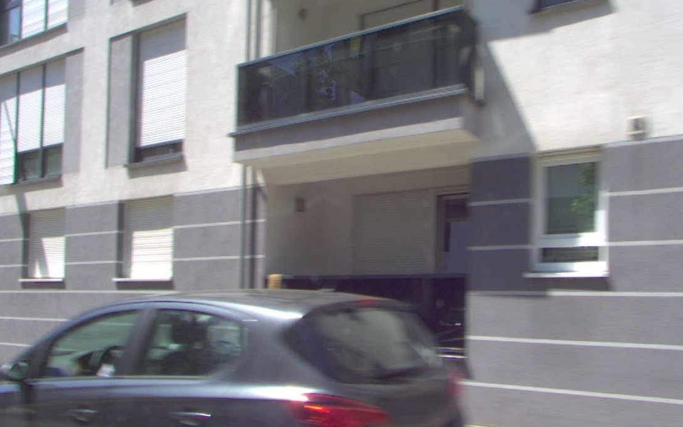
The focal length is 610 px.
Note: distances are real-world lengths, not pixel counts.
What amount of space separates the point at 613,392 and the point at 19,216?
1155 centimetres

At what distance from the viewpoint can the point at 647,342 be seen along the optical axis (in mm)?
5863

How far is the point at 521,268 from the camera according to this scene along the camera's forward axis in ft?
22.0

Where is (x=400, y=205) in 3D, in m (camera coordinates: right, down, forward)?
(0.93, -0.11, 9.51)

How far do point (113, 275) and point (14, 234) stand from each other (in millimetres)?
3297

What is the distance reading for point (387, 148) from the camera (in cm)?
774

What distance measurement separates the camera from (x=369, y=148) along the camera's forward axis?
7735 millimetres

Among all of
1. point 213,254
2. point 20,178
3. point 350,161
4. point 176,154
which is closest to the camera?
point 350,161

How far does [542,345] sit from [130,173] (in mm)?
7542

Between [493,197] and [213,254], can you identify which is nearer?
[493,197]

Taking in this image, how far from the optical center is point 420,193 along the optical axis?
9334 millimetres

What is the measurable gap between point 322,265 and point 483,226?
362cm

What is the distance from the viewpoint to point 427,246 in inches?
360

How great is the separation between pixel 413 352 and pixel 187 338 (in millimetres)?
1370

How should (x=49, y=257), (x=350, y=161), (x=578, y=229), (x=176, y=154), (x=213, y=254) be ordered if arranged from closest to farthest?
1. (x=578, y=229)
2. (x=350, y=161)
3. (x=213, y=254)
4. (x=176, y=154)
5. (x=49, y=257)

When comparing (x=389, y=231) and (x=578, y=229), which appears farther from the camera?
(x=389, y=231)

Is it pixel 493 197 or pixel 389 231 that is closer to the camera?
pixel 493 197

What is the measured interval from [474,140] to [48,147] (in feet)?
30.1

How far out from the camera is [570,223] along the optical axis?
671cm

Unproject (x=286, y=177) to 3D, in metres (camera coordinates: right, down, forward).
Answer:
(-0.77, -0.47, 8.83)

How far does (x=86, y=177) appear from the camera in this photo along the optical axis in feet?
37.9

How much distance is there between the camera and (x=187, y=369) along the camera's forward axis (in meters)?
3.62

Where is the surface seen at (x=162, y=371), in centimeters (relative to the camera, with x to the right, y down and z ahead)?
(-103, 88, 350)
